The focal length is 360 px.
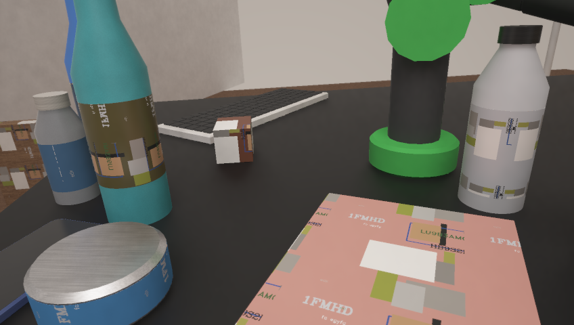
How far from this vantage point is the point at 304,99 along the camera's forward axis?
749 mm

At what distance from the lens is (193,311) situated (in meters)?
0.23

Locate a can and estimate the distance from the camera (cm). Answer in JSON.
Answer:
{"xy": [100, 276], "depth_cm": 21.6}

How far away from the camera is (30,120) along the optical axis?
1694 mm

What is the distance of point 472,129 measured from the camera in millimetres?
325

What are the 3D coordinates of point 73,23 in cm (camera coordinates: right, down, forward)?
(-22.9, -14.9, 39.1)

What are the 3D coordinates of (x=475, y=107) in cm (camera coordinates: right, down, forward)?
(16.5, -4.8, 31.9)

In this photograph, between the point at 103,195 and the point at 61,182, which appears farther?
the point at 61,182

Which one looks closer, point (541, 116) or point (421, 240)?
point (421, 240)

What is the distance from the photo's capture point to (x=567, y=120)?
23.08 inches

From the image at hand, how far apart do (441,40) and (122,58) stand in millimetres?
289

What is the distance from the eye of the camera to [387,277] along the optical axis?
22.8 centimetres

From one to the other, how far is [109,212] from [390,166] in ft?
0.96

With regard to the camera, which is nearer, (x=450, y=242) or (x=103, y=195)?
(x=450, y=242)

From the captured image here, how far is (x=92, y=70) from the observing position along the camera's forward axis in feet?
0.93

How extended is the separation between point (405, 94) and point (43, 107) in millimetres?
366

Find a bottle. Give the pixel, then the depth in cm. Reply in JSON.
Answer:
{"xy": [504, 124], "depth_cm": 30.1}

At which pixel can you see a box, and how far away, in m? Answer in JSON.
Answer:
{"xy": [233, 139], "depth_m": 0.462}

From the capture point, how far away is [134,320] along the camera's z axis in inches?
8.74

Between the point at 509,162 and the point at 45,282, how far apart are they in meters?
0.35
